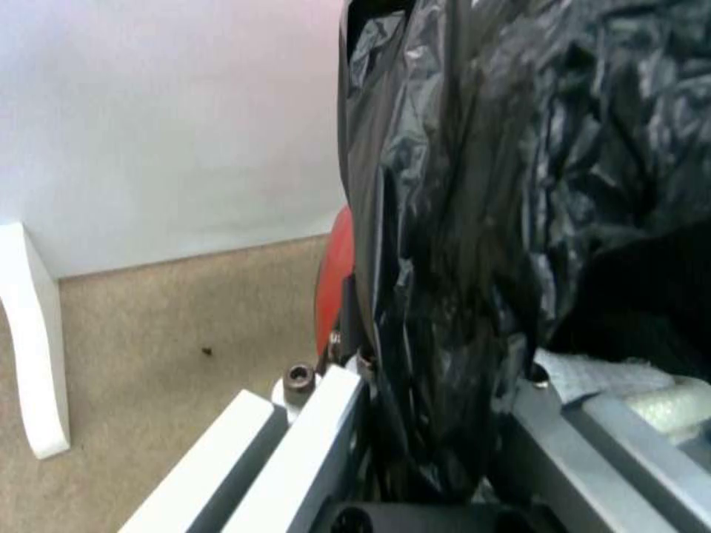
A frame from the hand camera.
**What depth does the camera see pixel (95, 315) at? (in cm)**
41.6 cm

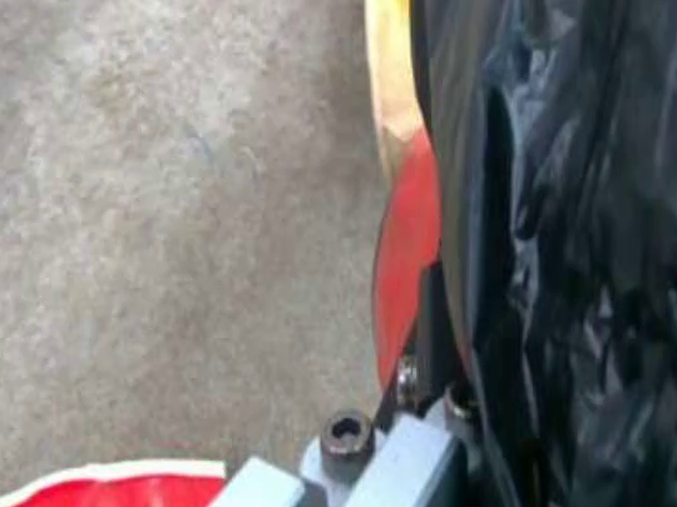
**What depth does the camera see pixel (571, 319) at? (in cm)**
7.0 cm

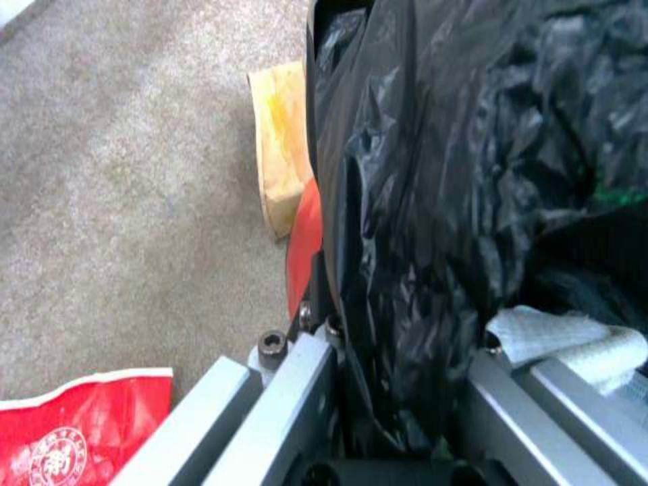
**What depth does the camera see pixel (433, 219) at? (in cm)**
6.8 cm

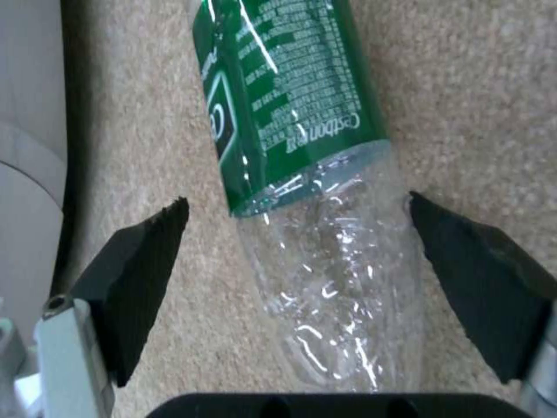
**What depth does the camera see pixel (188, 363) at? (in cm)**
21.8 cm

